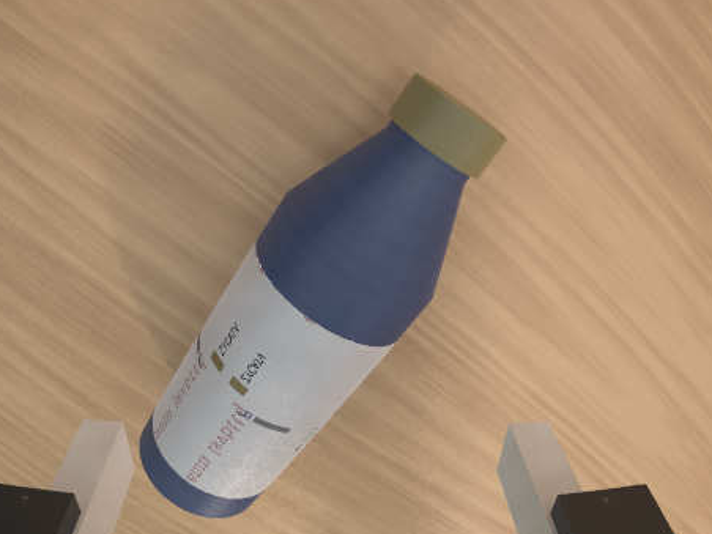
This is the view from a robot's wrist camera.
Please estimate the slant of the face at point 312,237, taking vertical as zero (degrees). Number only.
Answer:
48
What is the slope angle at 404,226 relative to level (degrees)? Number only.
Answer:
23
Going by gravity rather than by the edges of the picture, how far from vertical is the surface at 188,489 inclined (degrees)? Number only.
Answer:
83
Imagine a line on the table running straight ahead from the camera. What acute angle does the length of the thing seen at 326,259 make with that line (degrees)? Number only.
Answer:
29
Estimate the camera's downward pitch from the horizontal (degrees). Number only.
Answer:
64
